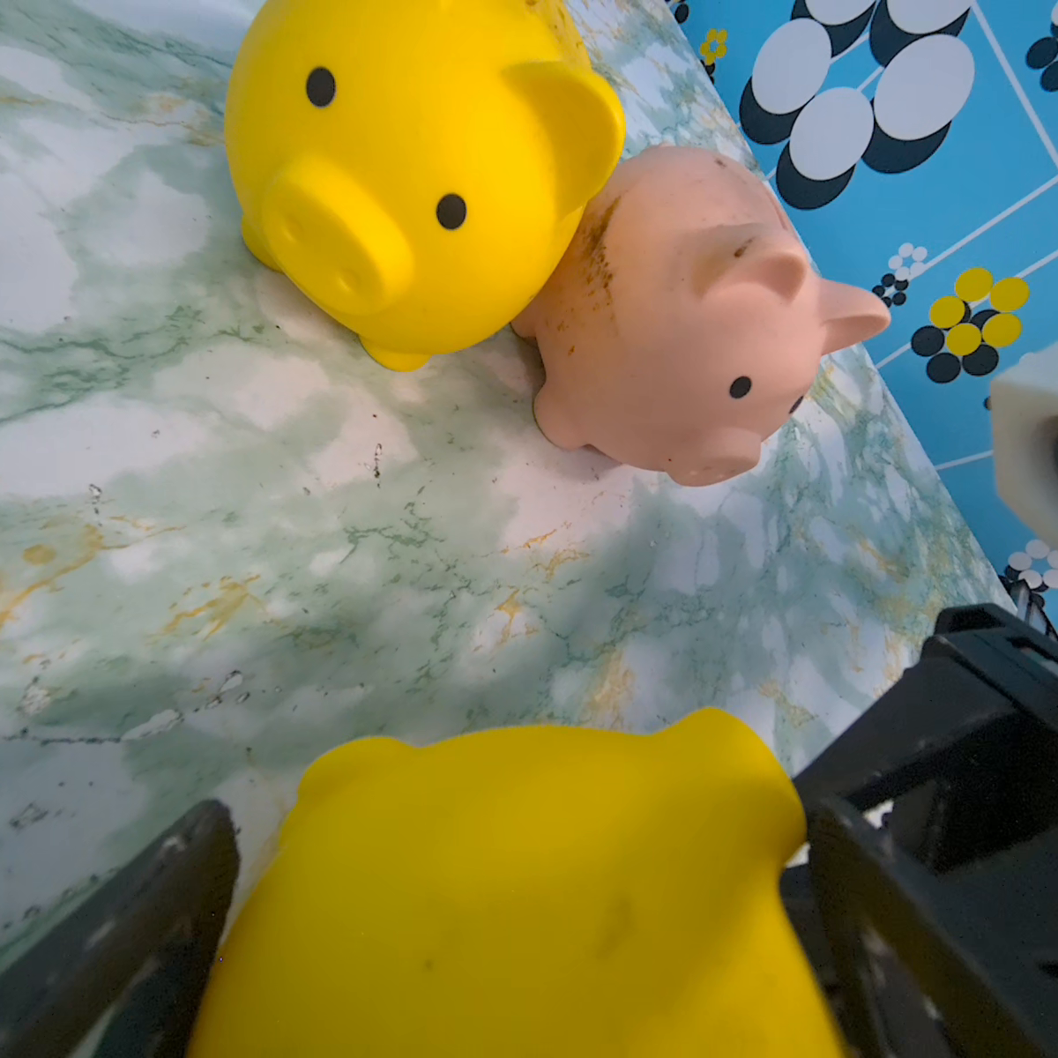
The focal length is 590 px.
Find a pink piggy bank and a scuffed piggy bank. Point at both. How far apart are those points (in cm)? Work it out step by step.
Pink piggy bank: at (686, 321), depth ≈ 18.5 cm
Scuffed piggy bank: at (421, 122), depth ≈ 13.3 cm
Offset in the image plane ≈ 7.9 cm
Depth offset = 18.5 − 13.3 = 5.2 cm
Straight-line distance = √(offset in the image plane² + depth offset²) = √(7.9² + 5.2²) = 9.5 cm
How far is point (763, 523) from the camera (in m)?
0.325
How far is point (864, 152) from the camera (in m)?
0.584
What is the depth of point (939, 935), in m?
0.067
